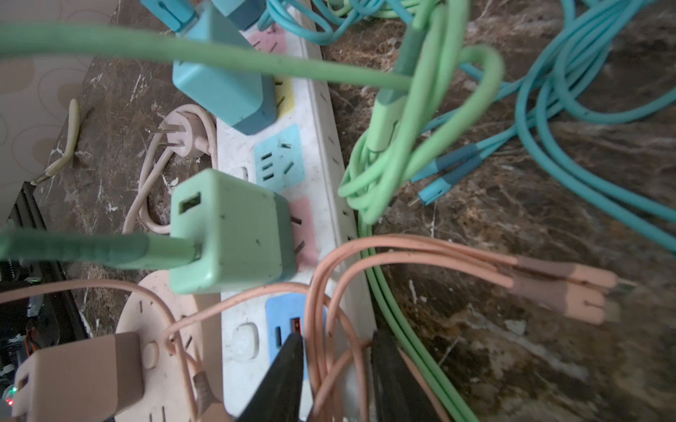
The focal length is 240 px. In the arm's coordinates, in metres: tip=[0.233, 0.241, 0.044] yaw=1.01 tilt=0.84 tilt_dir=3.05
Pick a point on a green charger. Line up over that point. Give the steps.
Green charger: at (234, 234)
Spot straight below the gripper: (334, 343)
Offset right in the picture ≈ -0.023 m
Offset up in the picture ≈ 0.037 m
Picture right, in the arm's axes = (cos(yaw), sin(yaw)) = (cos(1.01), sin(1.01)) = (0.532, 0.847)
Picture up, in the arm's axes = (-sin(yaw), cos(yaw)) = (-0.847, 0.532)
Move = offset right × picture right + offset up × picture up = -0.023 × (0.532, 0.847) + 0.037 × (-0.847, 0.532) = (-0.044, 0.000) m
New position = tip + move = (0.233, 0.241) + (-0.044, 0.000) = (0.189, 0.241) m
Distance to move = √((-0.044)² + 0.000²) = 0.044 m
Lined up to begin with (within 0.02 m)? 0.044 ≥ 0.02, so no
